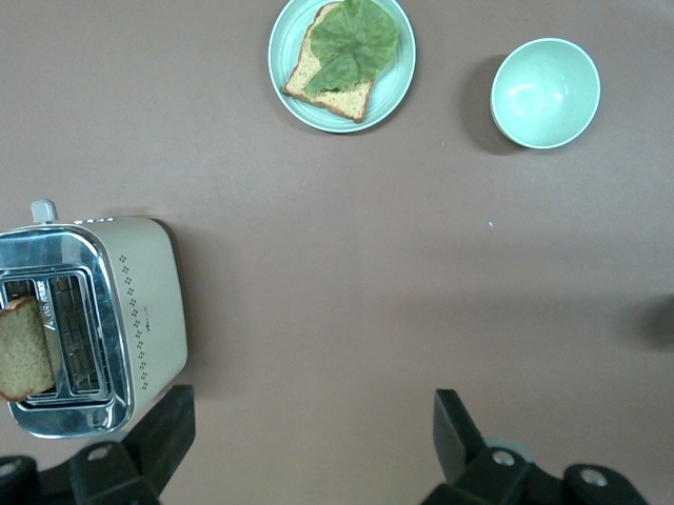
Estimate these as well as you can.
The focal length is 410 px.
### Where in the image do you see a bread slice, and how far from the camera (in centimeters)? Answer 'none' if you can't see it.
<23, 346>, 45 centimetres

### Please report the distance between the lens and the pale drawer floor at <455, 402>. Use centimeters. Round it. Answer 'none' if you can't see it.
none

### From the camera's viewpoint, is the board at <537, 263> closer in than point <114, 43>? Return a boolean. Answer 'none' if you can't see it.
none

